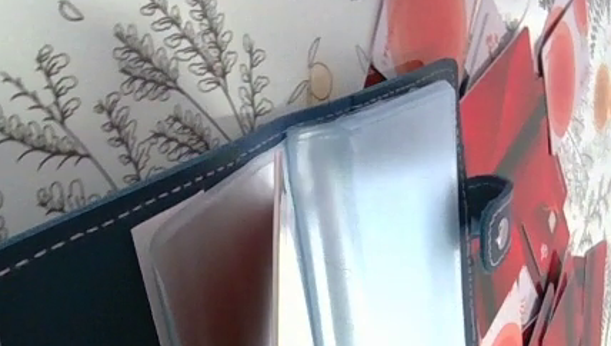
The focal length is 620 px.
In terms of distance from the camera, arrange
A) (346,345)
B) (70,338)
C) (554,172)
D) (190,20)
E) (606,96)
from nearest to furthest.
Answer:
(70,338)
(190,20)
(346,345)
(554,172)
(606,96)

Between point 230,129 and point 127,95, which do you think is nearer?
point 127,95

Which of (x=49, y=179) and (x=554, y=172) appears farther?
(x=554, y=172)

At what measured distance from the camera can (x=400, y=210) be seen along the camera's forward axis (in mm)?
168

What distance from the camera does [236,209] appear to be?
0.399 feet

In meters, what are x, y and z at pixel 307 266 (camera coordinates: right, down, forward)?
(0.000, 0.021, 0.141)

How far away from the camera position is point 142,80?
0.107 metres

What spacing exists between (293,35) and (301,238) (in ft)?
0.149

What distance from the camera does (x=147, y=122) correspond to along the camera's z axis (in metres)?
0.108

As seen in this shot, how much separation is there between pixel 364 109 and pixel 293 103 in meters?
0.020

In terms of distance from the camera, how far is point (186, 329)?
11.0 centimetres

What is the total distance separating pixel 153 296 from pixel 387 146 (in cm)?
7.9

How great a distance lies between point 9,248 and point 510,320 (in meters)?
0.236

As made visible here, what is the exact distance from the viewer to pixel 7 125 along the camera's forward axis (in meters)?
0.087

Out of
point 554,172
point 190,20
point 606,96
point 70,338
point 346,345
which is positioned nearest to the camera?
point 70,338

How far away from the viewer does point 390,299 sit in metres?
0.167

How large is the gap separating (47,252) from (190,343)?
34mm

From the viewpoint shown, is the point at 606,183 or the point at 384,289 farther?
the point at 606,183

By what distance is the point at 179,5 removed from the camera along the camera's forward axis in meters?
0.113

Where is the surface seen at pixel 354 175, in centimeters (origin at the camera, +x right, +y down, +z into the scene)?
(1.1, 0.1, 14.9)

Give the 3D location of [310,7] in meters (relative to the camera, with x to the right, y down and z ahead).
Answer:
(0.001, -0.038, 0.146)

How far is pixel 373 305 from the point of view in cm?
16.0

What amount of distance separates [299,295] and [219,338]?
0.027 meters
